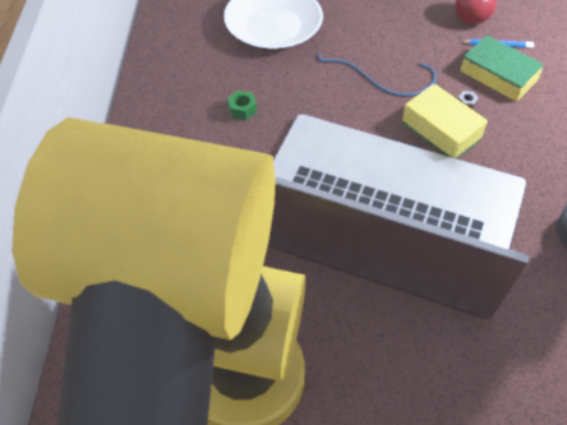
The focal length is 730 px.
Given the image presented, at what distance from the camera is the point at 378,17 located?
1236mm

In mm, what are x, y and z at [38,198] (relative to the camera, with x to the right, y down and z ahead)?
(-123, -7, 371)

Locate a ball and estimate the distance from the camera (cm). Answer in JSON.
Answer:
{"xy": [475, 3], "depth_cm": 117.5}

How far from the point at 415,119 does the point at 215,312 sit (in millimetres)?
746

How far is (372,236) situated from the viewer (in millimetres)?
785

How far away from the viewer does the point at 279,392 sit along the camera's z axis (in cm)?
80.4

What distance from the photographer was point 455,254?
0.743 meters

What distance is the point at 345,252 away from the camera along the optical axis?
86.3 cm

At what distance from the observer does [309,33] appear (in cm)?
118.0

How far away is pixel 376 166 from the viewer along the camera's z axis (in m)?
1.025

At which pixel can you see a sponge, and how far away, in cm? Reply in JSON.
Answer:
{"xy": [443, 121], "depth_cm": 103.7}

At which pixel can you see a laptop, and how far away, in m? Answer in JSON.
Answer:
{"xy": [391, 236], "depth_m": 0.764}

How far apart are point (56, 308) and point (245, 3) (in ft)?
1.993

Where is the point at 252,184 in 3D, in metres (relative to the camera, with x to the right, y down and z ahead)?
(-0.016, -0.014, 0.374)

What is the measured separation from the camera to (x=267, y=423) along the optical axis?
2.593ft
